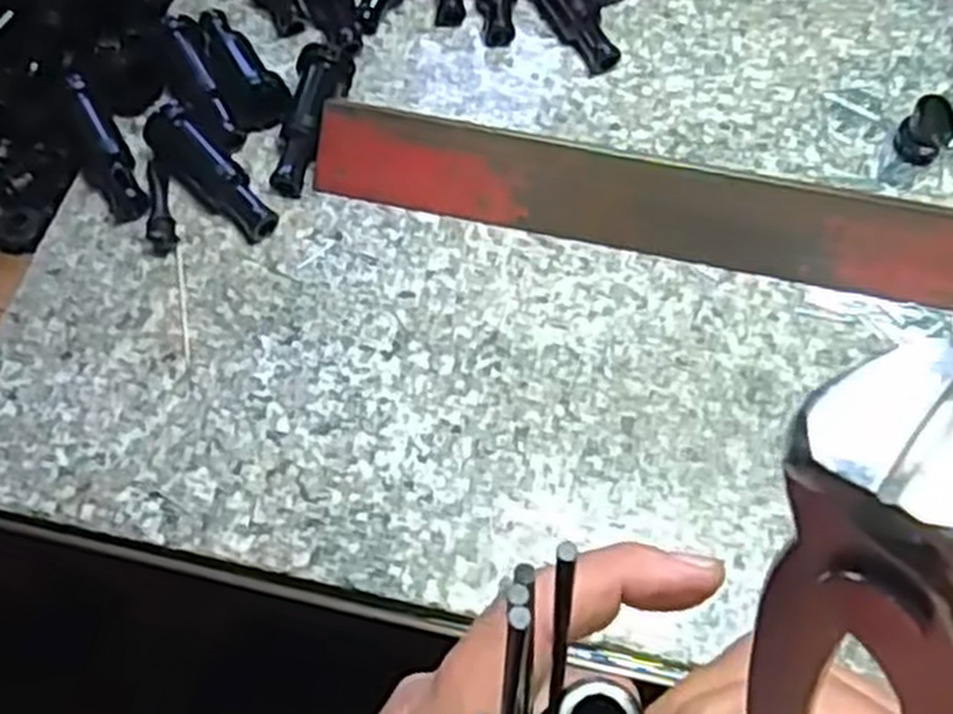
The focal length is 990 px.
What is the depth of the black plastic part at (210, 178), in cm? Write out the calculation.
Edges: (168, 101), (168, 253)
Actual span ≈ 5.9 cm
Span in pixels = 253 - 101 = 152 px
Depth = focal length * actual span / span in pixels = 990 * 5.9 / 152 = 38.4 cm
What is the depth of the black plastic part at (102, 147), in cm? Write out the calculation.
Edges: (70, 70), (130, 221)
Actual span ≈ 6.5 cm
Span in pixels = sqrt((130 - 70)^2 + (221 - 70)^2) = 162 px
Depth = focal length * actual span / span in pixels = 990 * 6.5 / 162 = 39.7 cm
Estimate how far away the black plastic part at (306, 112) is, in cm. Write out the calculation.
Edges: (331, 44), (293, 198)
Actual span ≈ 6.4 cm
Span in pixels = sqrt((331 - 293)^2 + (198 - 44)^2) = 159 px
Depth = focal length * actual span / span in pixels = 990 * 6.4 / 159 = 39.8 cm
